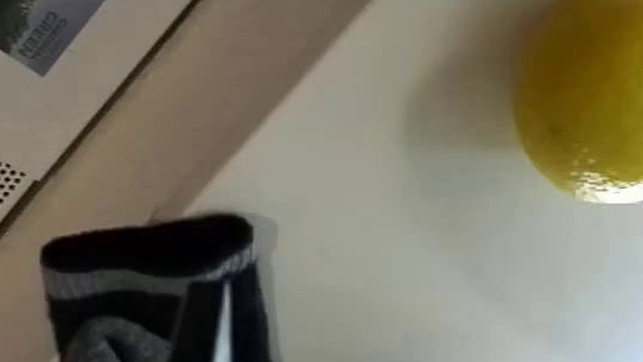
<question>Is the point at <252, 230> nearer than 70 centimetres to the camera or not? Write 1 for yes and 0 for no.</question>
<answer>1</answer>
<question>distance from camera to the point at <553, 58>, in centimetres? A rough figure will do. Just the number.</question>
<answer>27</answer>
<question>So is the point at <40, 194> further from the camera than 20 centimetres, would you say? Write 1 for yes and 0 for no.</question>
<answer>1</answer>
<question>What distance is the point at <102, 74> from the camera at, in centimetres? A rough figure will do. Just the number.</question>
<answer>45</answer>
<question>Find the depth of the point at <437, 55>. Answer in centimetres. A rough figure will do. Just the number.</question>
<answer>30</answer>
